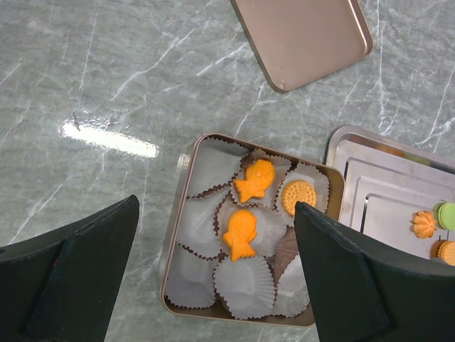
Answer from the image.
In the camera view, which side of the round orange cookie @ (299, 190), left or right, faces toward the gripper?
left

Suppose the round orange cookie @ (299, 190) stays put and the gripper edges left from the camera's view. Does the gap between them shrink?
no

